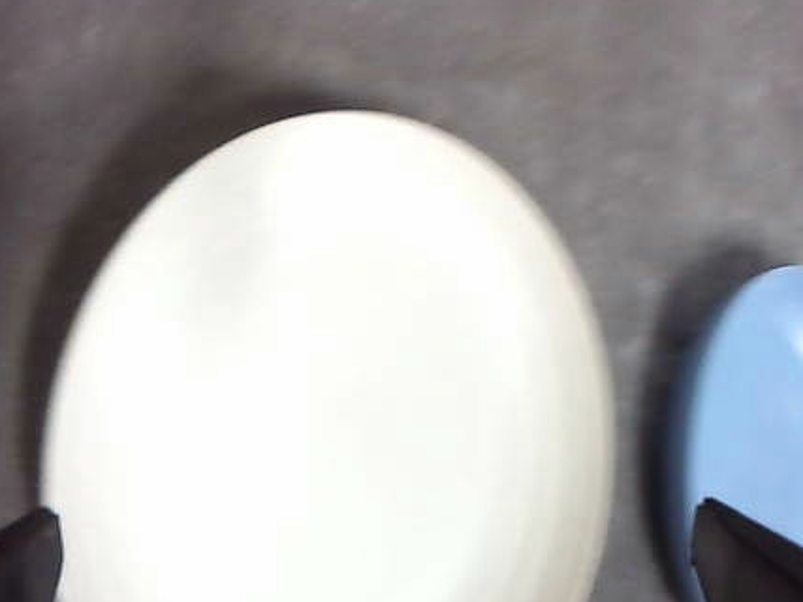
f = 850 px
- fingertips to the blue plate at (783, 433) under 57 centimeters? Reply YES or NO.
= YES
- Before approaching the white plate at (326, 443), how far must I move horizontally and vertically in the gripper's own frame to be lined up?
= 1.8 centimeters left, then 5.7 centimeters down
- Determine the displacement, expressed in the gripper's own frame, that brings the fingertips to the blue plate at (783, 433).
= 20.2 centimeters right, then 13.4 centimeters down, then 28.2 centimeters forward
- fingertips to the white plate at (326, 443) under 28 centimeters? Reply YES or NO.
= YES
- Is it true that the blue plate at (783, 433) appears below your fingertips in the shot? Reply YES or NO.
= NO
